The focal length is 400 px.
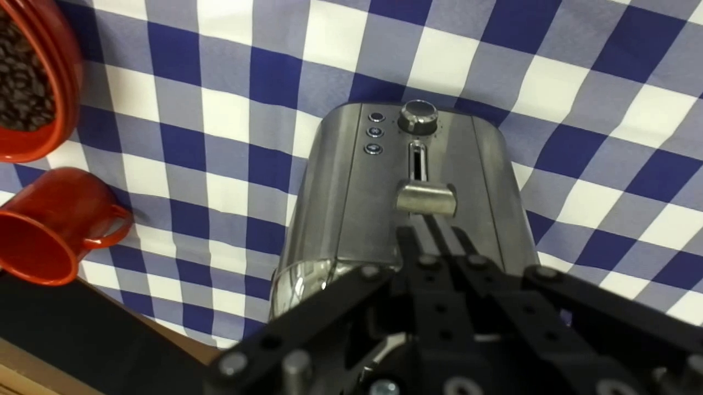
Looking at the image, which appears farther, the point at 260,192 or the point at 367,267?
the point at 260,192

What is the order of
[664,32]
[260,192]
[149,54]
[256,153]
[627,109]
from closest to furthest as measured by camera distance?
[664,32] → [627,109] → [149,54] → [256,153] → [260,192]

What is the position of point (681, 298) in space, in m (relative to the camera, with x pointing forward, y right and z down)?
(0.401, 0.328, 0.100)

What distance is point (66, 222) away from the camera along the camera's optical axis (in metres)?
0.36

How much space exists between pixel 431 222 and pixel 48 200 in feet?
1.20

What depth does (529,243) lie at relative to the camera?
0.21 meters

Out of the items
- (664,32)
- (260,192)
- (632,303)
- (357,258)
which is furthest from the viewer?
(260,192)

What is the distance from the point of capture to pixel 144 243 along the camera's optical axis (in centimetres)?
45.8

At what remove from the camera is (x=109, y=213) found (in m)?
0.41

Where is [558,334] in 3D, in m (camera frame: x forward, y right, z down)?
(0.089, 0.046, 0.030)

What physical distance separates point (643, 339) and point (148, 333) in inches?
36.83

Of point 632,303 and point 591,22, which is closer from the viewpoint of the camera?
point 632,303

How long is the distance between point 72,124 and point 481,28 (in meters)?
0.30

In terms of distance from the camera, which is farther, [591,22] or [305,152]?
[305,152]

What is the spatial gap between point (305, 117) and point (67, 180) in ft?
0.80

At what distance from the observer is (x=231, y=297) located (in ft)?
1.62

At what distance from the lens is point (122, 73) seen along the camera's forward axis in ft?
1.10

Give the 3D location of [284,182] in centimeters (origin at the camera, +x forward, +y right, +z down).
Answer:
(38.2, -6.4, -1.5)

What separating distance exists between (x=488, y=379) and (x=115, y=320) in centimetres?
91.0

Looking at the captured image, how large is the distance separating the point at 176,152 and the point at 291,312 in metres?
0.32

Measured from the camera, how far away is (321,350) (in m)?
0.10

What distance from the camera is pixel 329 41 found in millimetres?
298

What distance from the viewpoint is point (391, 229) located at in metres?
0.21
